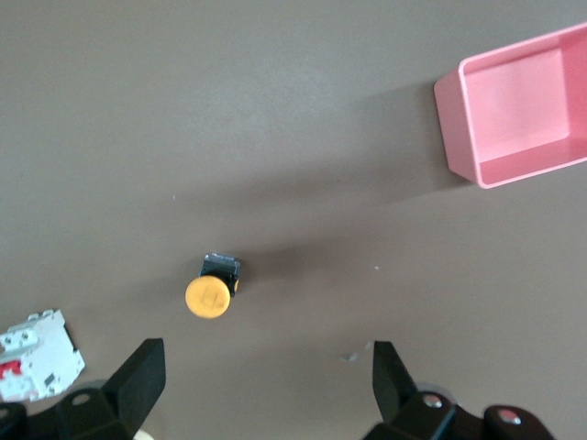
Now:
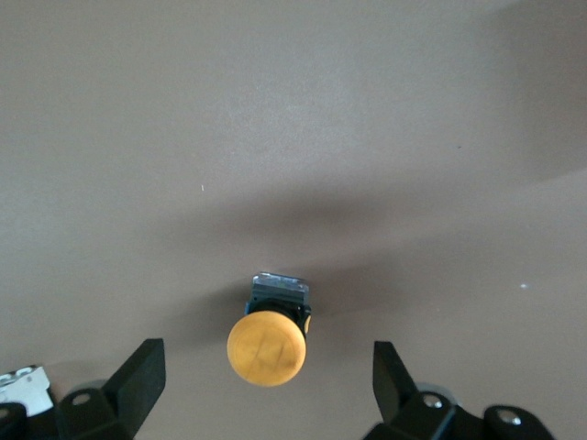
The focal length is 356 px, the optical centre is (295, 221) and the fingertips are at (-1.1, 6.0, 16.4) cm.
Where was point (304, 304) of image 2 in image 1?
[234, 274]
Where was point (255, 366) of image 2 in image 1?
[201, 306]
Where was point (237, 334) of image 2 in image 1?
[191, 288]
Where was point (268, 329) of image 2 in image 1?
[208, 286]
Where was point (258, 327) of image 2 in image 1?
[203, 285]
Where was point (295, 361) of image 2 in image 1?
[223, 304]
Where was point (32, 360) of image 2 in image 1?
[54, 305]
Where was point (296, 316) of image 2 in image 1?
[228, 280]
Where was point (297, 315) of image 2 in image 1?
[229, 280]
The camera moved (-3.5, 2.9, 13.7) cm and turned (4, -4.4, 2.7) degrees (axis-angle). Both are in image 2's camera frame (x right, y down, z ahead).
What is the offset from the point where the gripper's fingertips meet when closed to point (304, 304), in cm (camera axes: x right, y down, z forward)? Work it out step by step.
Same point in image 1: (234, 274)
Lens distortion: small
With the camera's turn undone = (234, 274) rotated by (-4, 4.4, -2.7) degrees = (264, 301)
Disparity in x = 264 - 304 = -40 px
Pixels from centre = 264 - 295 = -31 px
Depth = (focal length × move right - pixels from centre × move ahead) / disparity = (356 × (-3.5) - (-31) × 13.7) / (-40) = (-1246 - (-424.7)) / (-40) = -821.3 / (-40) = 20.5 cm
Right of the camera = (x - centre x) × depth / focal length = (304 - 295) × 20.5 / 356 = 0.5 cm
Down from the camera = (y - centre y) × depth / focal length = (304 - 221) × 20.5 / 356 = 4.8 cm
Offset = (right, down, depth) - fingertips = (0.5, 4.8, 20.5) - (-1.1, 6.0, 16.4) = (1.6, -1.2, 4.1) cm
Would closing now pinch that exact spot? no
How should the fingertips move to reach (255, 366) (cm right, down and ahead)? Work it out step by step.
Same point in image 1: (201, 306)
Lens distortion: small
With the camera's turn undone = (201, 306) rotated by (-4, 4.4, -2.7) degrees = (233, 335)
Disparity in y = 335 - 366 = -31 px
Pixels from centre = 335 - 221 = 114 px
Depth = (focal length × move down - pixels from centre × move ahead) / disparity = (356 × 2.9 - 114 × 13.7) / (-31) = (1032.4 - 1561.8) / (-31) = -529.4 / (-31) = 17.1 cm
Right of the camera = (x - centre x) × depth / focal length = (255 - 295) × 17.1 / 356 = -1.9 cm
Down from the camera = (y - centre y) × depth / focal length = (366 - 221) × 17.1 / 356 = 7.0 cm
Offset = (right, down, depth) - fingertips = (-1.9, 7.0, 17.1) - (-1.1, 6.0, 16.4) = (-0.8, 1.0, 0.7) cm
Would closing now pinch that exact spot? maybe
